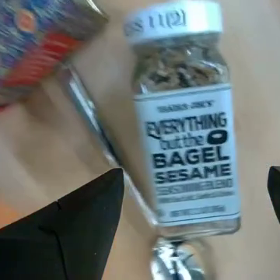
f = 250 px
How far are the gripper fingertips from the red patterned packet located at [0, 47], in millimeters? 99 mm
